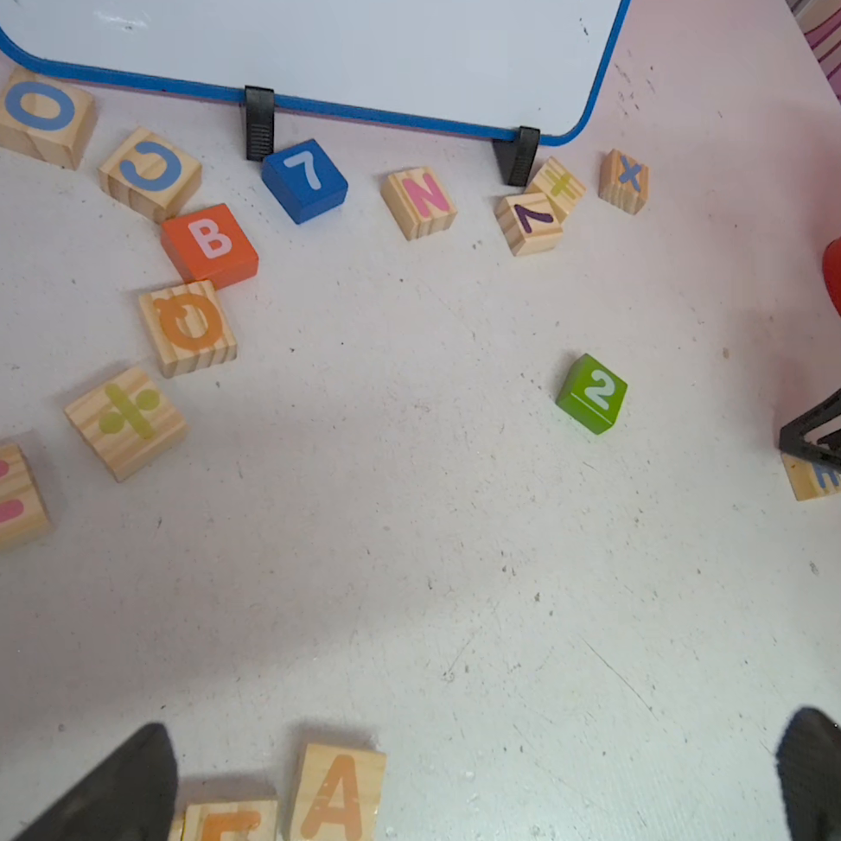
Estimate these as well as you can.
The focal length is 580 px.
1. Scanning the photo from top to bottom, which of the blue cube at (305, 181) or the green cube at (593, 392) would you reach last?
the green cube
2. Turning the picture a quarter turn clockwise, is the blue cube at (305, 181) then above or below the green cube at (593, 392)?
above
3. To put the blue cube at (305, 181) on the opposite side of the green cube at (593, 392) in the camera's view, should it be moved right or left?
right
